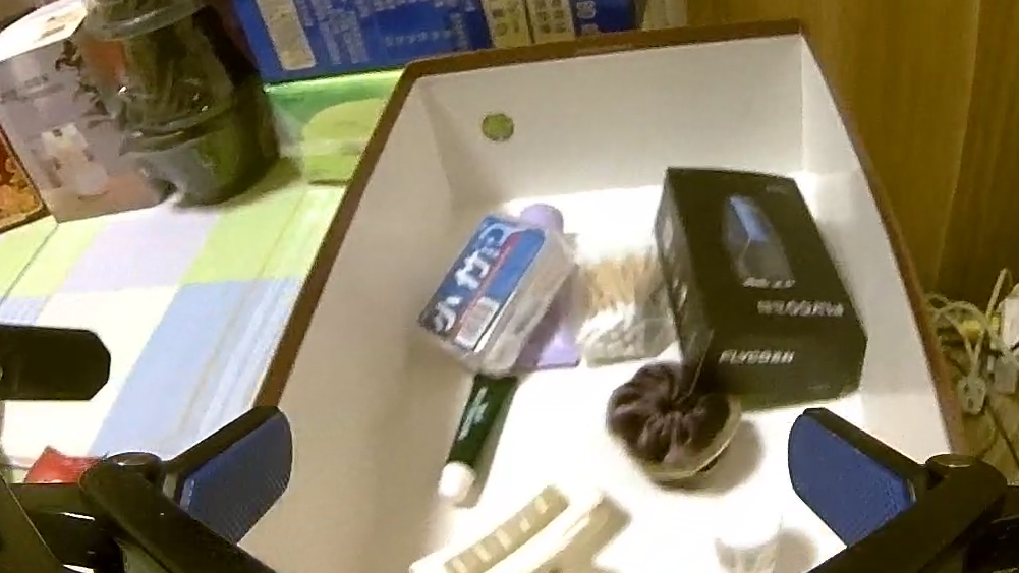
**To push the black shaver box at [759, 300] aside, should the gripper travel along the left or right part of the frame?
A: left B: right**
B

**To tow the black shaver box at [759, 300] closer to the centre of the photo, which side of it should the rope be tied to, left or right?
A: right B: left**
B

